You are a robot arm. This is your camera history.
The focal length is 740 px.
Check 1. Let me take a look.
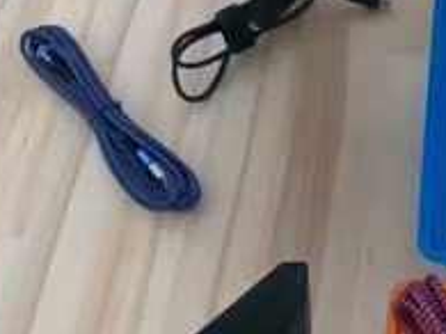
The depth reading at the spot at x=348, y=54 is 418 mm.
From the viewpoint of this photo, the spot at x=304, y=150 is 395 mm away.
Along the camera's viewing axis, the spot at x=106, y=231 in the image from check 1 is 405 mm out.
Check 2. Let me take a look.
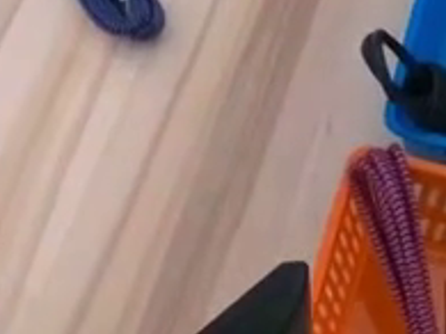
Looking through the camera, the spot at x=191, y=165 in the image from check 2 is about 347 mm away.
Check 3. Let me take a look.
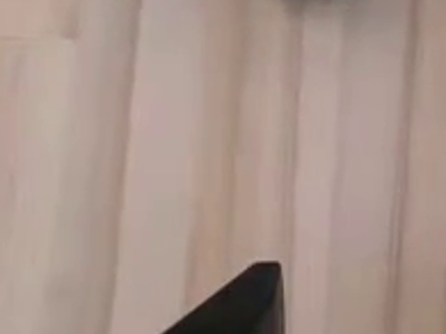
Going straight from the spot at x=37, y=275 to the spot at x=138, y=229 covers 37 mm.
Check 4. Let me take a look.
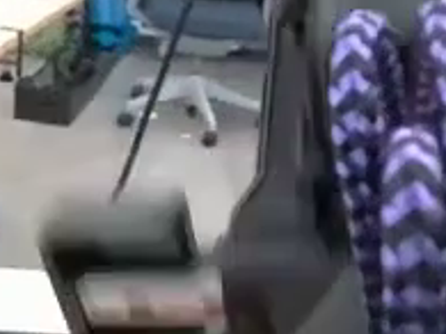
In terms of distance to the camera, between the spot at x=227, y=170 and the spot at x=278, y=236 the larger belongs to the spot at x=227, y=170.
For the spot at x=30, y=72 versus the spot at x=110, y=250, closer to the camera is the spot at x=110, y=250.
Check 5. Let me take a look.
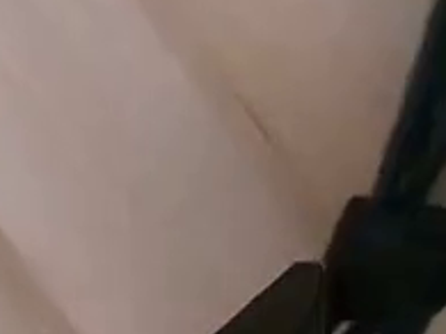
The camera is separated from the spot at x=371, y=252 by 108 mm.
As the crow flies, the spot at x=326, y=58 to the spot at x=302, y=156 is 16 mm.
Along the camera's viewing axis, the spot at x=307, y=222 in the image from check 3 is 236 mm out.
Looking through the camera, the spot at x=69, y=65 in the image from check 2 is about 376 mm away.
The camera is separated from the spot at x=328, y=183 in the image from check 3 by 237 mm.
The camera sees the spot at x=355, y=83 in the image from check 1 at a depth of 407 mm.
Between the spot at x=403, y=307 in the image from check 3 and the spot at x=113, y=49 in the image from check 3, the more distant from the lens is the spot at x=113, y=49 in the image from check 3.
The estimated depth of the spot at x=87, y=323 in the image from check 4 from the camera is 209 mm.
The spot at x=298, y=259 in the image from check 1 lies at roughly 365 mm from the camera.
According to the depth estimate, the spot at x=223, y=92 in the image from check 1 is 429 mm from the camera.
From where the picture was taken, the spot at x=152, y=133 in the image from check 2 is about 356 mm away.
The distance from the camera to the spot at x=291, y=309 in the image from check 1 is 88 mm.
